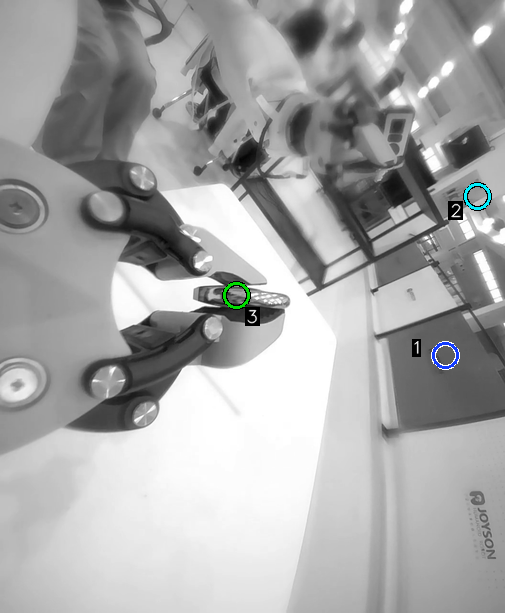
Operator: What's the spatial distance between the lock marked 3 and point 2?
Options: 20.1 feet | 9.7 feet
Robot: 9.7 feet
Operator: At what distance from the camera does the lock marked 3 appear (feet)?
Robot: 0.4 feet.
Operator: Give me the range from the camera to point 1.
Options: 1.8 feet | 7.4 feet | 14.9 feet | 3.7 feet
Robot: 7.4 feet
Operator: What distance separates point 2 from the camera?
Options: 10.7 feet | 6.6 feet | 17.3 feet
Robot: 6.6 feet
